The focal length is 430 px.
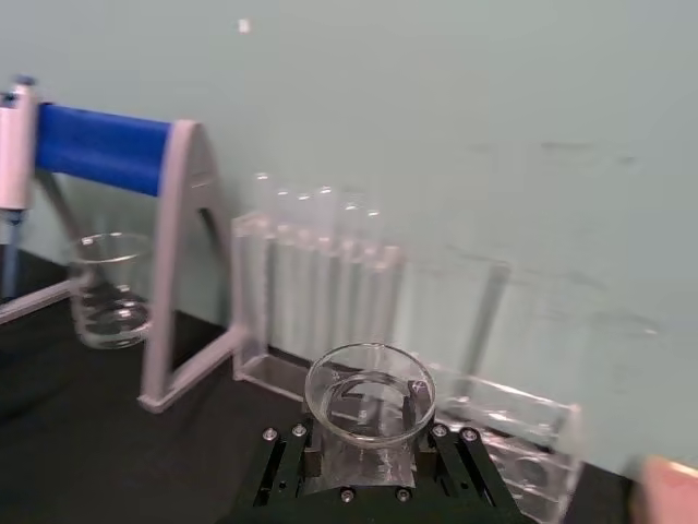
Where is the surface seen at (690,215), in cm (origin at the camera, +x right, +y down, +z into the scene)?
(24.8, -3.4, 30.6)

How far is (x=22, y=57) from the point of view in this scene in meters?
0.566

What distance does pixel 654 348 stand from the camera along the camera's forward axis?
1.138 feet

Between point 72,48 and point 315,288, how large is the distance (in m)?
0.423

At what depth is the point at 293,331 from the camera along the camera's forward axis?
505 mm

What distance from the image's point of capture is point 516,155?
13.55 inches

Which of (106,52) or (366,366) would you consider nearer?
(366,366)

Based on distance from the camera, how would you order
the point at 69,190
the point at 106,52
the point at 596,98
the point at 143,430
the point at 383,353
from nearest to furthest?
the point at 383,353 → the point at 596,98 → the point at 143,430 → the point at 106,52 → the point at 69,190

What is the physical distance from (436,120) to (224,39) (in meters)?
0.233

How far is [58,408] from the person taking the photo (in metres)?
0.409

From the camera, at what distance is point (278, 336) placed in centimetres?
51.8

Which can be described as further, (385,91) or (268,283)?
(268,283)

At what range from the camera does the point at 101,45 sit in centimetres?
49.9

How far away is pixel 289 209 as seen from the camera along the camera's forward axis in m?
0.397

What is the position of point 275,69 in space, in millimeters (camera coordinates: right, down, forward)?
(-68, -186, 413)

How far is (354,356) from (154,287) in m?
0.296

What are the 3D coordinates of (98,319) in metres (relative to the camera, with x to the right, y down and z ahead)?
(-0.282, 0.065, 0.485)

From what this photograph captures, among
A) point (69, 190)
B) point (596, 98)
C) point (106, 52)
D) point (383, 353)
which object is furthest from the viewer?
point (69, 190)

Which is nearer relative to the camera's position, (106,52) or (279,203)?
(279,203)

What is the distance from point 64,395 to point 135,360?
0.076m

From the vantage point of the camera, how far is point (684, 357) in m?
0.340

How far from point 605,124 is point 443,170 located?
0.124m

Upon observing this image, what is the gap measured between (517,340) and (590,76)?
0.225 m
